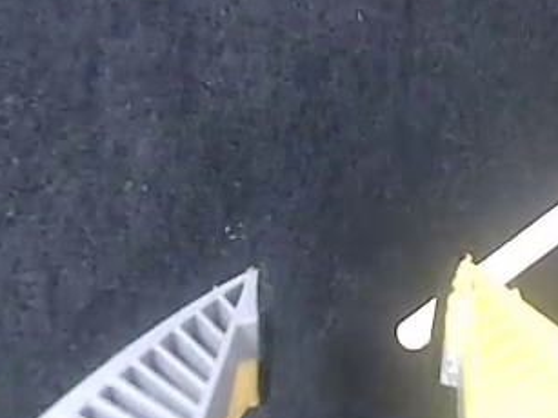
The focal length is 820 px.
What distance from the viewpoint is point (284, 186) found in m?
0.149

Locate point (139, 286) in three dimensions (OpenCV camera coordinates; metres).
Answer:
(-0.025, 0.014, 0.150)

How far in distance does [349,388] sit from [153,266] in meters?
0.041

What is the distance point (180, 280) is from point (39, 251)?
0.025 meters

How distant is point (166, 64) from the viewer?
0.494 ft

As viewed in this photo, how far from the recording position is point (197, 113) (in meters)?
0.150

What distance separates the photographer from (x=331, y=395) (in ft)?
0.488

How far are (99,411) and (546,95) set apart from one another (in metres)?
0.096

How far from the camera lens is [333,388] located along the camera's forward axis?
5.85 inches

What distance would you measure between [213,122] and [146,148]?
1.3cm

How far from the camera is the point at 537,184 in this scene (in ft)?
0.481

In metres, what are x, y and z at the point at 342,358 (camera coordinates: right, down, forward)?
(0.011, 0.027, 0.149)

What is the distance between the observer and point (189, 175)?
0.150 metres

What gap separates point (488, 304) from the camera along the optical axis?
12.0cm

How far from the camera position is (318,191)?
149mm

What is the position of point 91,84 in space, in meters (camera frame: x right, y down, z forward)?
(-0.033, -0.022, 0.151)

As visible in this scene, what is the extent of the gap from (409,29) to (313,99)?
0.022m

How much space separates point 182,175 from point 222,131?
0.011 meters
